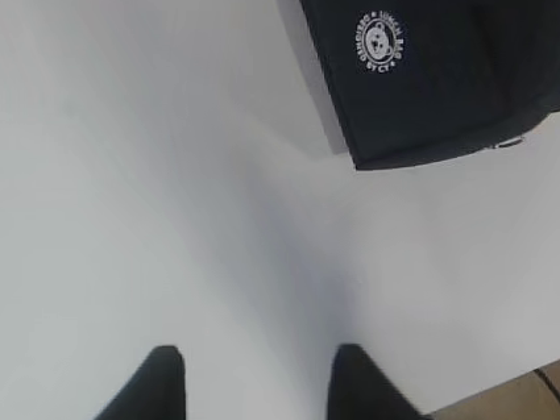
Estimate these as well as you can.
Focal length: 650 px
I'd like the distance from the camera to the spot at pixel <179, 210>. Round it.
Roughly 42 centimeters
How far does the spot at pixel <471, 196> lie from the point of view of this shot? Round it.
Roughly 48 centimeters
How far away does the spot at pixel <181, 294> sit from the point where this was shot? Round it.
Roughly 42 centimeters
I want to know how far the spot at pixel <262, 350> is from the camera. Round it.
Roughly 43 centimeters
